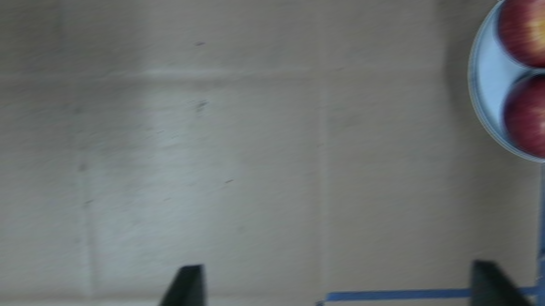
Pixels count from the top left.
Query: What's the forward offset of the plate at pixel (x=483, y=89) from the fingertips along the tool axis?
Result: approximately 11.0 inches
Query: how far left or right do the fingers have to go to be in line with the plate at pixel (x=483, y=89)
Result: right by 6.5 inches
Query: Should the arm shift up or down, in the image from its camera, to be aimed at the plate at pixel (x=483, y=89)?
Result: up
